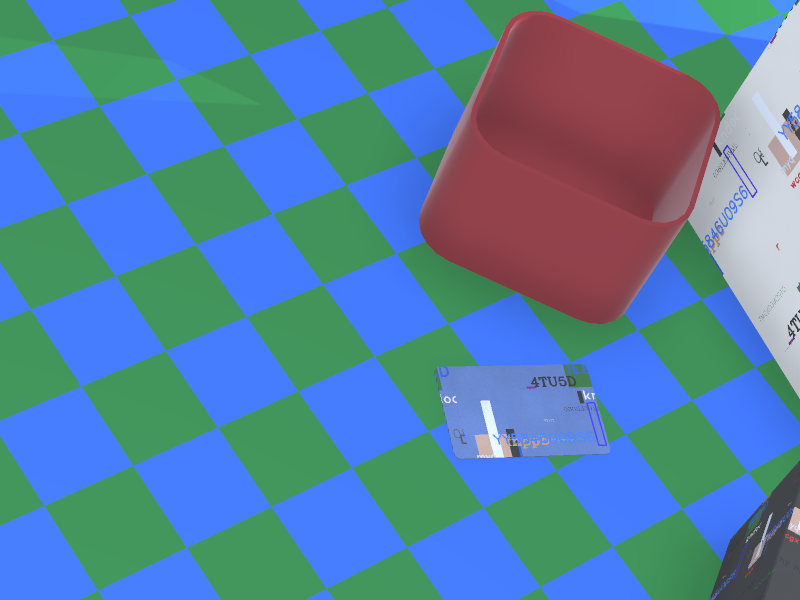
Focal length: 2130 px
In this image, the depth of the card at (521, 411) is roughly 108.9 cm.
Out of the spot at pixel (729, 351) and the spot at pixel (261, 544), the one further from the camera is the spot at pixel (729, 351).
Looking through the camera, the bin at (583, 141) is about 119.0 cm away.
